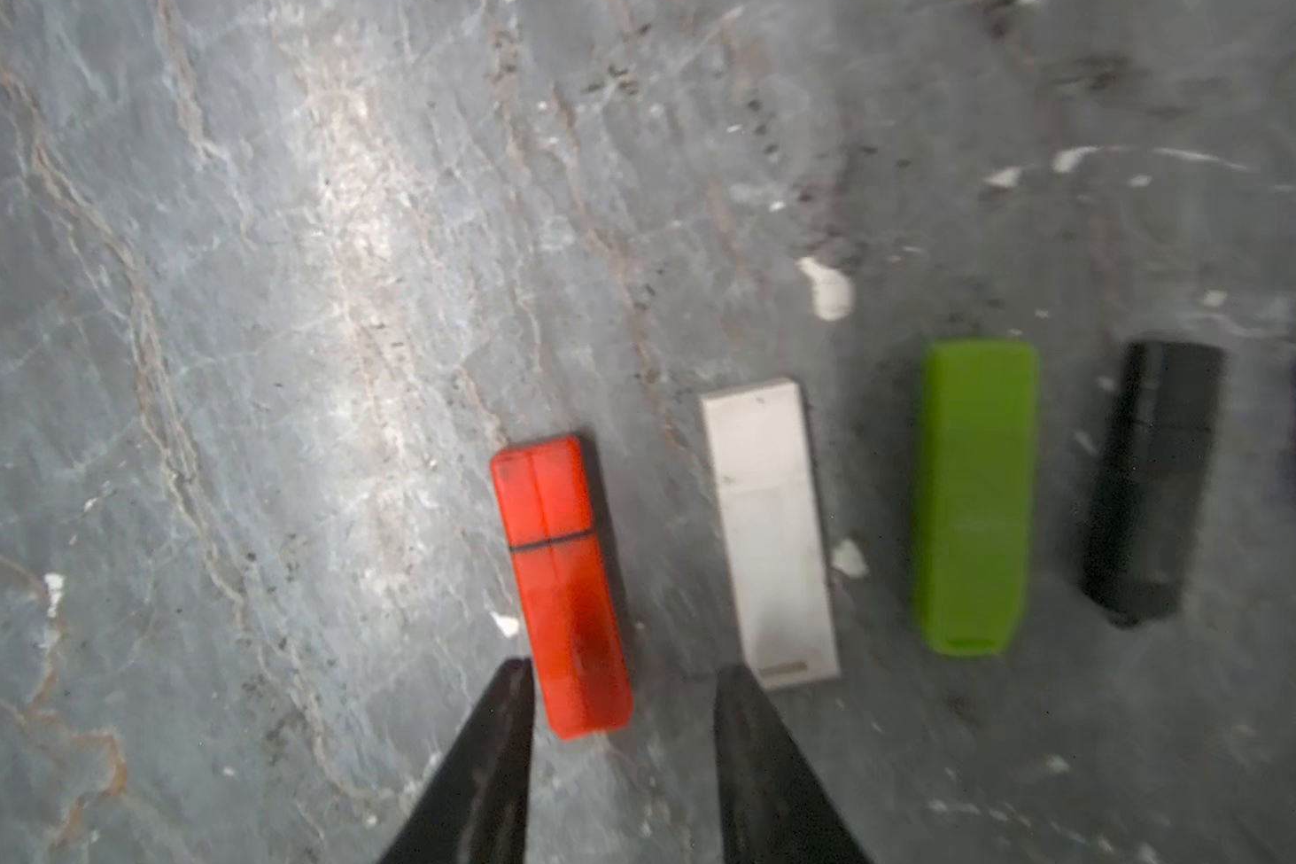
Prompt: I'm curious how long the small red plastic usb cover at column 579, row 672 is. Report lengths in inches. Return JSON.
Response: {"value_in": 2.2}

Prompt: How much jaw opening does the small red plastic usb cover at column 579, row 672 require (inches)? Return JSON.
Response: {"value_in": 0.6}

